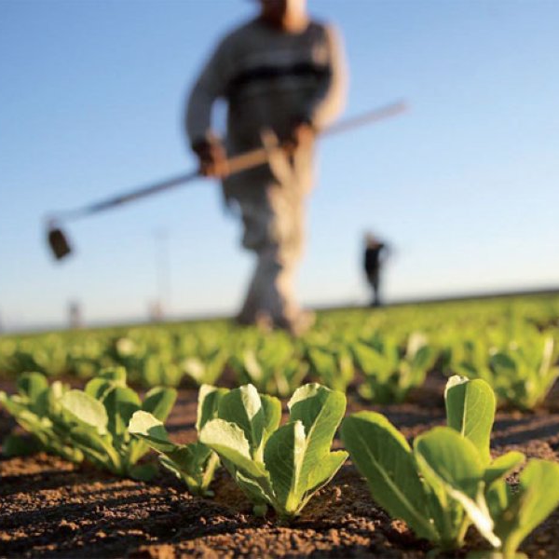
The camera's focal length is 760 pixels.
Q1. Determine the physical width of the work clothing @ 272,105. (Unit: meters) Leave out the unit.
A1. 0.66

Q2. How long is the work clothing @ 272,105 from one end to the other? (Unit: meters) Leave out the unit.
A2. 1.60

